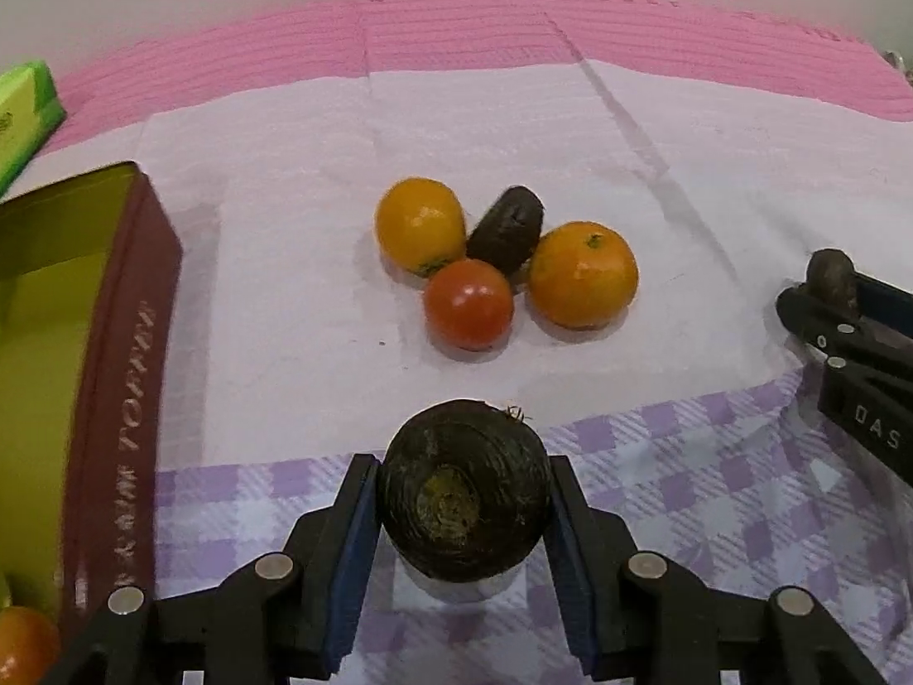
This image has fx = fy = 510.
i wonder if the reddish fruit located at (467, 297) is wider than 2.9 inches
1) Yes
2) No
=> 2)
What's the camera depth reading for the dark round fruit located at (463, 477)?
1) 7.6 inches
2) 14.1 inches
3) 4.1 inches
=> 3)
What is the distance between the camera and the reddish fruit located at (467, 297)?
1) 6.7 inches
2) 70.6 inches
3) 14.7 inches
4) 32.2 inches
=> 1)
